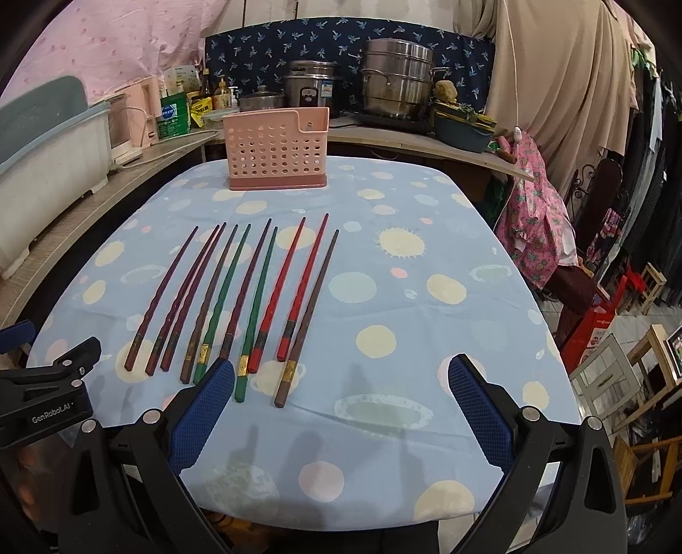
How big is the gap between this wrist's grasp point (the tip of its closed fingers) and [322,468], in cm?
9.0

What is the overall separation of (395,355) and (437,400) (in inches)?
2.12

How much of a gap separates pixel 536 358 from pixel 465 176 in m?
0.809

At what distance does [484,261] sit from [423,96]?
801 millimetres

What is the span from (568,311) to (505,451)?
1373 millimetres

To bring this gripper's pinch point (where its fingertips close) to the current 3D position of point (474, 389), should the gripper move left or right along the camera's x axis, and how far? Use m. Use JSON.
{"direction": "right", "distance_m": 0.049}

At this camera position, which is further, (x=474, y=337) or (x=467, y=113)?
(x=467, y=113)

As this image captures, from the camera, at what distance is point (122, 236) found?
0.335m

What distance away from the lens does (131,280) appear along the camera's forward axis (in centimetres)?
26.3

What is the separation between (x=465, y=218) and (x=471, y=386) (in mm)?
391

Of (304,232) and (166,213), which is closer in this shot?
(304,232)

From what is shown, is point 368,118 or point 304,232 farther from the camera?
point 368,118

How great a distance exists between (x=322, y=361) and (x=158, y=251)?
0.941 ft

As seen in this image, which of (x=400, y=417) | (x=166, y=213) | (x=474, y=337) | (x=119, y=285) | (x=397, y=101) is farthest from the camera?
(x=397, y=101)

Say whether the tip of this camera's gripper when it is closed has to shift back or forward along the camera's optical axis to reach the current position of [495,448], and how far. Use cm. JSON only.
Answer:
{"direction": "back", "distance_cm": 6.5}

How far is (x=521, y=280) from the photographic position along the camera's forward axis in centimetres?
30.1

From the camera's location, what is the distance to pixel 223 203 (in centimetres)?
40.6

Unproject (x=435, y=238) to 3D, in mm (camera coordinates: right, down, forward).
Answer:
(132, -68, 355)

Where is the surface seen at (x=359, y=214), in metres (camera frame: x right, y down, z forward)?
(0.025, -0.108, 0.387)

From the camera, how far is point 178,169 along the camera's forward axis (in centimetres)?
55.7

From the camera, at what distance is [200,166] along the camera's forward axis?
570 millimetres

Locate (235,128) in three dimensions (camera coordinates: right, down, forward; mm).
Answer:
(-183, -271, 368)

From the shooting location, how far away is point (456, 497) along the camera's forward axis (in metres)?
0.128

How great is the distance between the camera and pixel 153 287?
0.258 m

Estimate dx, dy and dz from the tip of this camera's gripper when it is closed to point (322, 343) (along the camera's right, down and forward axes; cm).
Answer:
(-1.9, 1.3, 9.6)

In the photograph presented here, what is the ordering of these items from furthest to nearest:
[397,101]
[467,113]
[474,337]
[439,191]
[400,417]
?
[397,101], [467,113], [439,191], [474,337], [400,417]

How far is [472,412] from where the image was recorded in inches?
3.38
